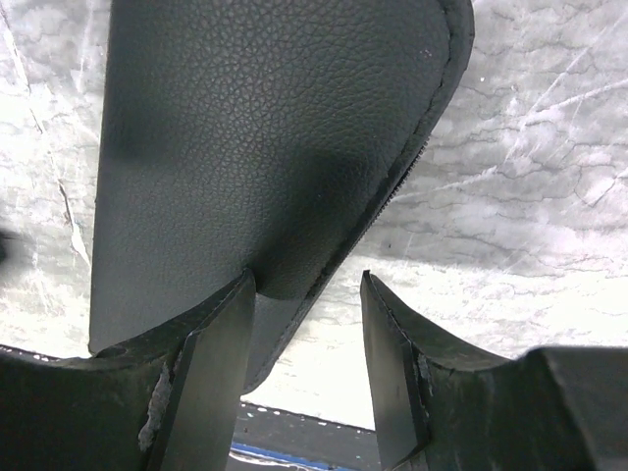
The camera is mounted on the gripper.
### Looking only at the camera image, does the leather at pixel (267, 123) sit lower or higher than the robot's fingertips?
higher

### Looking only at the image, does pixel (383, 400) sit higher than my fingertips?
no

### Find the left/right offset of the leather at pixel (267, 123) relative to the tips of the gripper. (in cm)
left by 1.1

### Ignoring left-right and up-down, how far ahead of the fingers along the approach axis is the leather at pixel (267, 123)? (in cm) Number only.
1.5

